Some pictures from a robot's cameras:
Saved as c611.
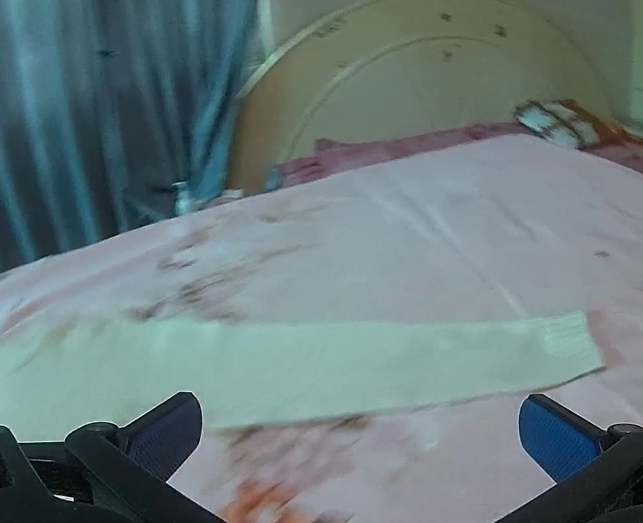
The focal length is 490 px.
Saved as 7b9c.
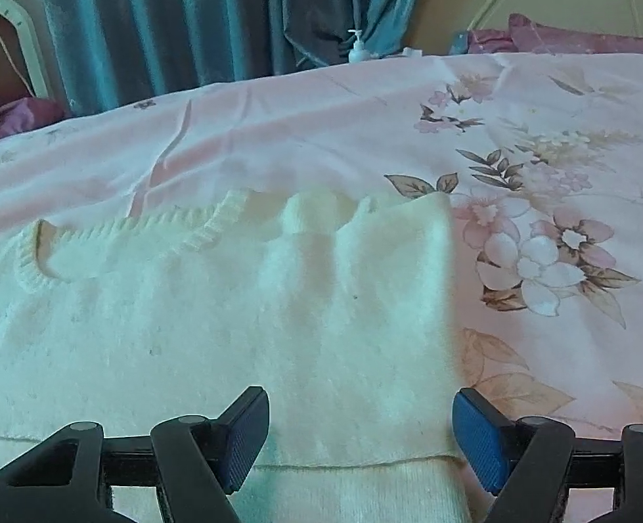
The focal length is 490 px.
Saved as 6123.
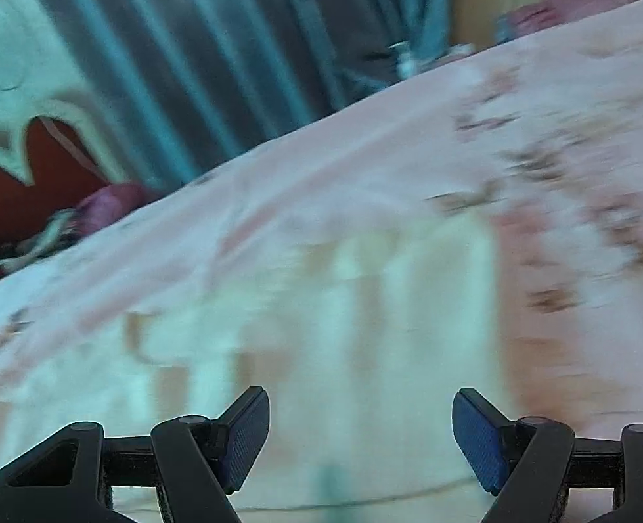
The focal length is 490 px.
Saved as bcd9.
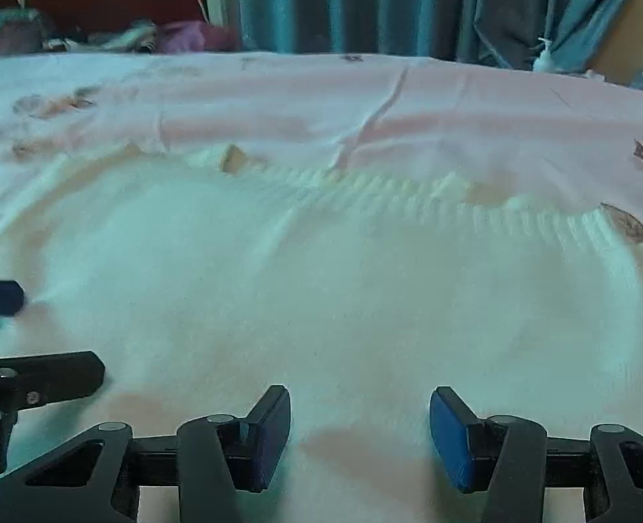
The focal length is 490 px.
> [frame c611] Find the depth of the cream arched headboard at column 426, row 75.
Approximately 184.5 centimetres
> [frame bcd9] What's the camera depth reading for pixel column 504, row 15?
Approximately 126.9 centimetres
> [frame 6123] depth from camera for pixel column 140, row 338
Approximately 36.2 centimetres
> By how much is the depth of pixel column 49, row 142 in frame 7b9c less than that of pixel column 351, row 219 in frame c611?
20.8 centimetres
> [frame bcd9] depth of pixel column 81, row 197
Approximately 31.6 centimetres
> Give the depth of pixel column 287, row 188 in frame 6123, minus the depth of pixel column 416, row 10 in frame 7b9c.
-95.8 centimetres
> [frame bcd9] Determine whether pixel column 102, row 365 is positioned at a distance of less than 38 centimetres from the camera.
Yes
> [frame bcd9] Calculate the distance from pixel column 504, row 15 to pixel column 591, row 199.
Approximately 126.1 centimetres
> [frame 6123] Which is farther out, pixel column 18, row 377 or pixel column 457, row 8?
Pixel column 457, row 8
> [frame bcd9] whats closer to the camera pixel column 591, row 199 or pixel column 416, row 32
Pixel column 591, row 199
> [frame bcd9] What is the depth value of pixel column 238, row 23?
Approximately 159.9 centimetres
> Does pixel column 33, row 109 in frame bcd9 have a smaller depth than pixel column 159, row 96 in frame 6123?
Yes
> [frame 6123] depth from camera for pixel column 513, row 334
Approximately 22.0 centimetres
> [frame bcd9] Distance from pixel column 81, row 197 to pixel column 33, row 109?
Approximately 22.9 centimetres
